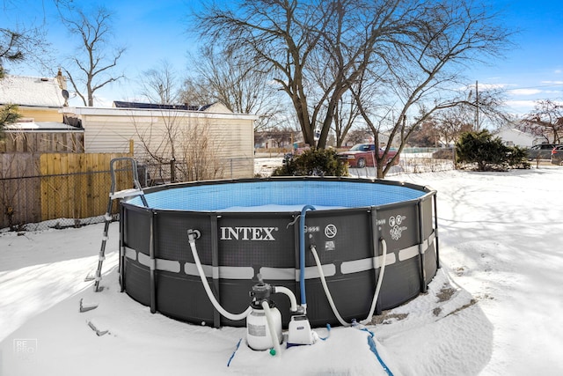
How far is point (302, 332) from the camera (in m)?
2.436
